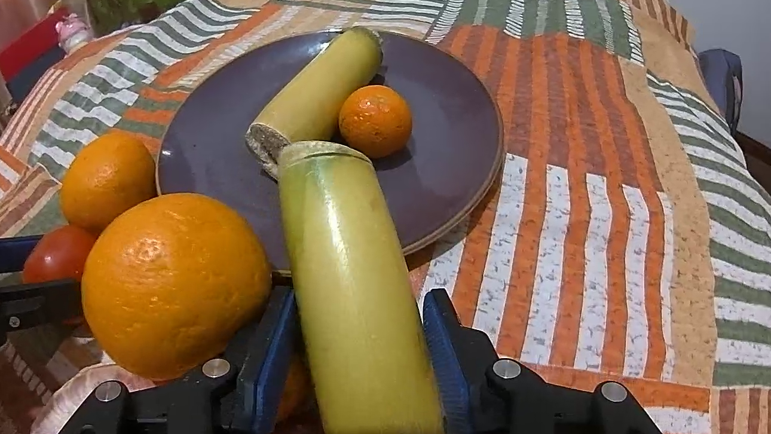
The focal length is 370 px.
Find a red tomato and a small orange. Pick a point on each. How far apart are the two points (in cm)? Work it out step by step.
Red tomato: pixel (61, 254), depth ≈ 13.1 cm
Small orange: pixel (376, 116), depth ≈ 17.6 cm
Difference across the image ≈ 16.1 cm
Depth difference = 17.6 - 13.1 = 4.5 cm
Distance = √(difference across the image² + depth difference²) = √(16.1² + 4.5²) = 16.7 cm
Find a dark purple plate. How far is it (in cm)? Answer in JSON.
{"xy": [449, 165], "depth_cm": 17.9}
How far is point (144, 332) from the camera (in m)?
0.084
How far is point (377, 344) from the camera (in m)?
0.094
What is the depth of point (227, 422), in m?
0.063
